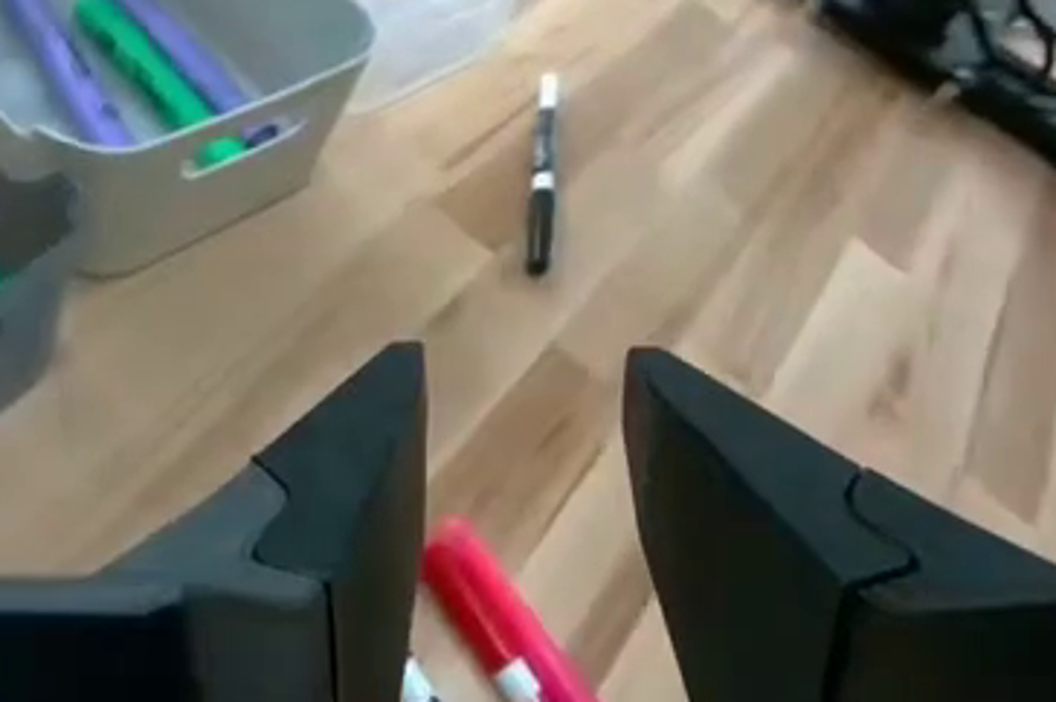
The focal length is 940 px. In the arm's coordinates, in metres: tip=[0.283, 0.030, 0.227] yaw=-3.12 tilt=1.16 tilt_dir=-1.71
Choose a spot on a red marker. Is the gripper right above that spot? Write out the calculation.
Red marker: pixel (494, 630)
Going straight down, the gripper lands: below the picture
Error right in the picture ≈ 0.080 m
Error up in the picture ≈ 0.062 m
Picture right, in the arm's axes = (cos(yaw), sin(yaw)) = (cos(-3.12), sin(-3.12)) = (-1.000, -0.022)
Picture up, in the arm's axes = (-sin(yaw), cos(yaw)) = (0.022, -1.000)
Move = error right × picture right + error up × picture up = 0.080 × (-1.000, -0.022) + 0.062 × (0.022, -1.000) = (-0.079, -0.064) m
New position = tip + move = (0.283, 0.030) + (-0.079, -0.064) = (0.204, -0.034) m
Length of the move = √((-0.079)² + (-0.064)²) = 0.102 m
Lined up (within 0.02 m)? 0.102 ≥ 0.02, so no
